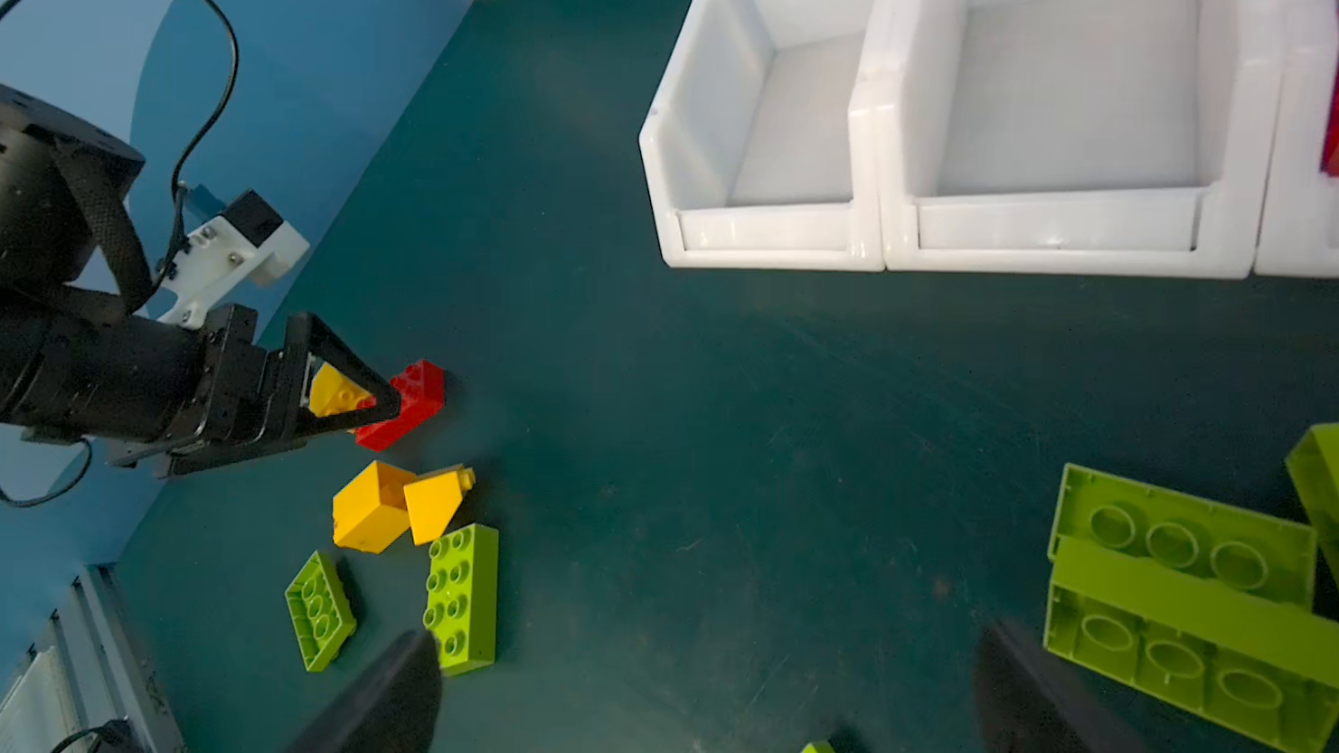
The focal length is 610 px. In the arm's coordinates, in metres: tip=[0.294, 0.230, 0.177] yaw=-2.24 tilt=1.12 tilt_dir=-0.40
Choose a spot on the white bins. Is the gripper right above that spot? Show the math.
White bins: pixel (1071, 96)
Going straight down, the gripper lands at: (915, 734)
Gap right in the image ≈ 0.123 m
Gap up in the image ≈ 0.241 m
Image right, in the arm's axes = (cos(yaw), sin(yaw)) = (cos(-2.24), sin(-2.24)) = (-0.620, -0.784)
Image up, in the arm's axes = (-sin(yaw), cos(yaw)) = (0.784, -0.620)
Move = gap right × image right + gap up × image up = 0.123 × (-0.620, -0.784) + 0.241 × (0.784, -0.620) = (0.113, -0.246) m
Goal = tip + move = (0.294, 0.230) + (0.113, -0.246) = (0.407, -0.016) m
Distance to move = √(0.113² + (-0.246)²) = 0.271 m
Lined up (within 0.02 m)? 0.271 ≥ 0.02, so no
